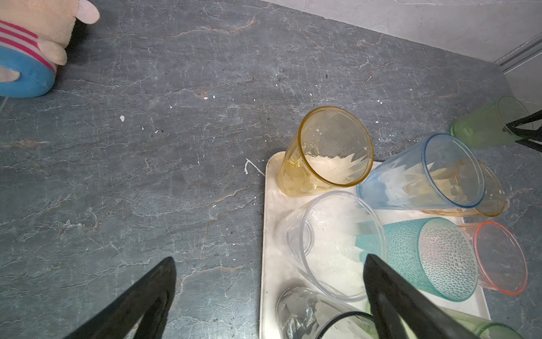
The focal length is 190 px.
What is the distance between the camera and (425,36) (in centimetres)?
52.8

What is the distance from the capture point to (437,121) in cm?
44.5

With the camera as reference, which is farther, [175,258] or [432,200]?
[175,258]

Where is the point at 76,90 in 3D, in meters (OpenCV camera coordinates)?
(-0.303, -0.102, 0.294)

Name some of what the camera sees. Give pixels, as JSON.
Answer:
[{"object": "clear glass", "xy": [328, 223]}]

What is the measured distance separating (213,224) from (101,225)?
141 mm

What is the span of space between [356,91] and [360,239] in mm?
326

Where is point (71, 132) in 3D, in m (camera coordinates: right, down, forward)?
(-0.289, -0.038, 0.275)

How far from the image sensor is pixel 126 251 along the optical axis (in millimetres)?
246

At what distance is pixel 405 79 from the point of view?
465 mm

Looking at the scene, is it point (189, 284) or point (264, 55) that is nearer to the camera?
point (189, 284)

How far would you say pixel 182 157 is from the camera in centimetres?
29.7

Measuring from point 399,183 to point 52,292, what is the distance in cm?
43.7

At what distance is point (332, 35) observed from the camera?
458 millimetres

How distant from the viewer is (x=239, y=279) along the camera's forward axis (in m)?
0.26

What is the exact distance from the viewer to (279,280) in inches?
10.61

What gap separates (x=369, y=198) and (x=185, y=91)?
0.36 meters
